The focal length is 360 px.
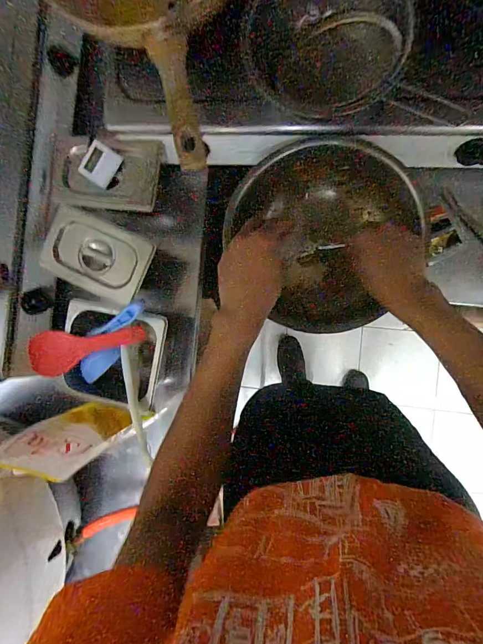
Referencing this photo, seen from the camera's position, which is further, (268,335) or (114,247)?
(268,335)

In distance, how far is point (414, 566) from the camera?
0.274 metres

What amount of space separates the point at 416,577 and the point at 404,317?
0.262m

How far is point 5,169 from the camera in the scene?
568mm

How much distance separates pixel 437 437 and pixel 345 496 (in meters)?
1.110

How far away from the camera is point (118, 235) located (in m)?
0.568

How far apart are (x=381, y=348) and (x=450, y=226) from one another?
2.678 ft

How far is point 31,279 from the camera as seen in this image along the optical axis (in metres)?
0.637

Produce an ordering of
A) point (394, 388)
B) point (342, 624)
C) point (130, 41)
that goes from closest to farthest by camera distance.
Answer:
1. point (342, 624)
2. point (130, 41)
3. point (394, 388)

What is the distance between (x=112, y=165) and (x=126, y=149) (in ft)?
0.114

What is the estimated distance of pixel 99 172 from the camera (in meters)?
0.574

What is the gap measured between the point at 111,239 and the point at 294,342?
3.011ft

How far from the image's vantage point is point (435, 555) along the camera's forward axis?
286 mm

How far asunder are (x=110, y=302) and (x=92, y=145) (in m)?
0.247

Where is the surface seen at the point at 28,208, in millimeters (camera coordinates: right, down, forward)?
(-360, -191, 602)

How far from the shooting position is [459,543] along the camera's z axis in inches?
11.76

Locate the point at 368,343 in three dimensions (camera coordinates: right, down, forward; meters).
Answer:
(0.481, 0.083, 1.354)

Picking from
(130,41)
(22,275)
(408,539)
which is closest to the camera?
(408,539)

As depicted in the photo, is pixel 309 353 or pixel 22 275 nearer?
pixel 22 275

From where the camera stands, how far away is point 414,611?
0.766ft

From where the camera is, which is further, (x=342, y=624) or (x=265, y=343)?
(x=265, y=343)

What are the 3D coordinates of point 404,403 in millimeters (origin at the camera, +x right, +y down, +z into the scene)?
(603, 300, 1317)

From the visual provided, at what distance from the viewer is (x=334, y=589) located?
0.226 metres
